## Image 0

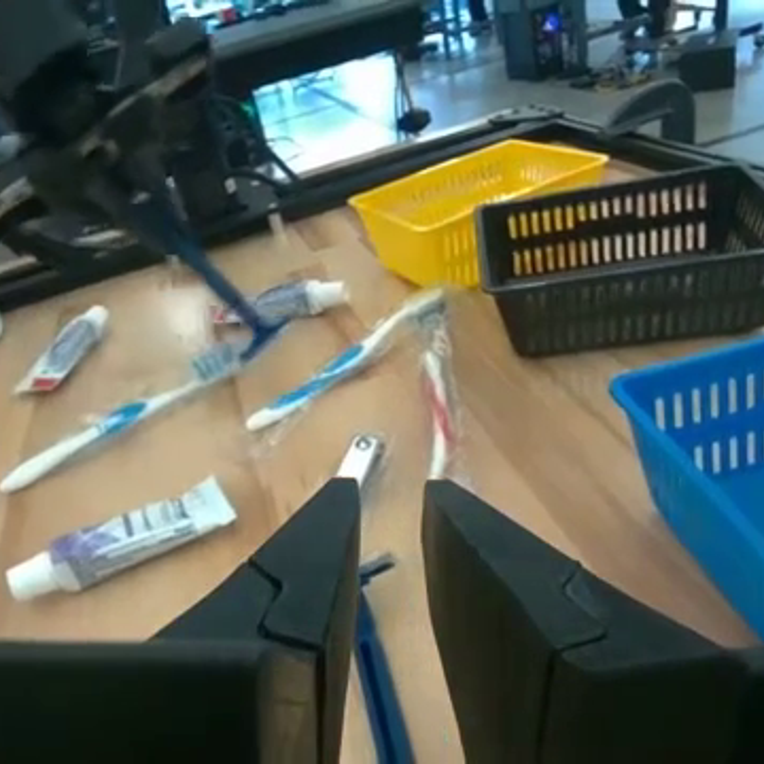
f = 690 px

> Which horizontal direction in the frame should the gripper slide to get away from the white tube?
right
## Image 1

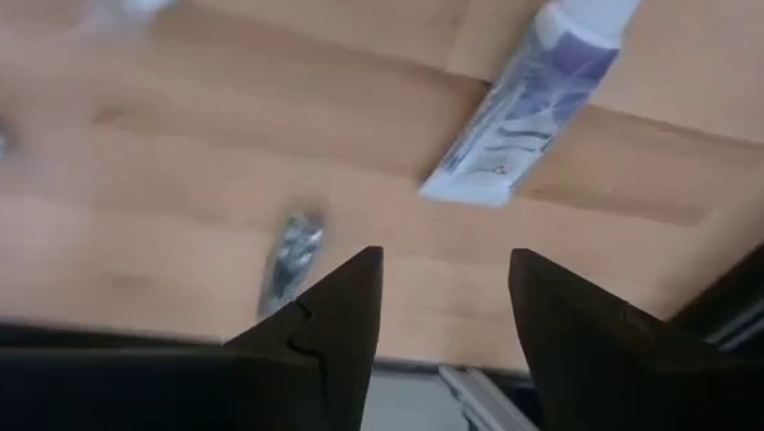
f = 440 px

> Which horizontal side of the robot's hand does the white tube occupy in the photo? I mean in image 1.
right
